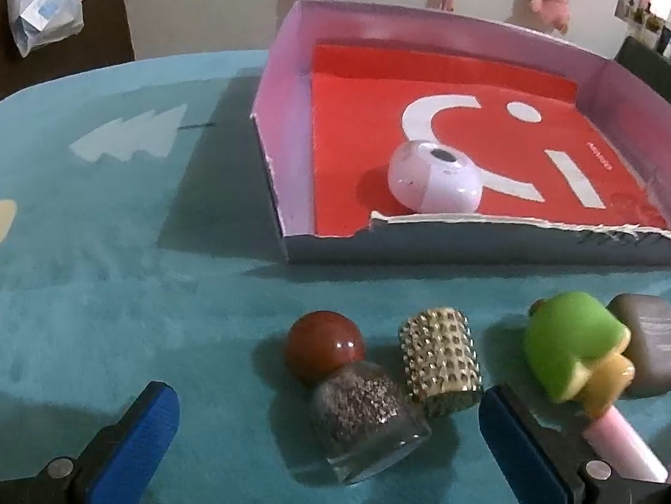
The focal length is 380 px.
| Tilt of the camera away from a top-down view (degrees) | 42 |
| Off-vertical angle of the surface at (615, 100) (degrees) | 2 |
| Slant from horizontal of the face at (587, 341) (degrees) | 26 |
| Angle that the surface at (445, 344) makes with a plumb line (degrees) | 78 |
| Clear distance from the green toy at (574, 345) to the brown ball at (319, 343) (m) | 0.062 |
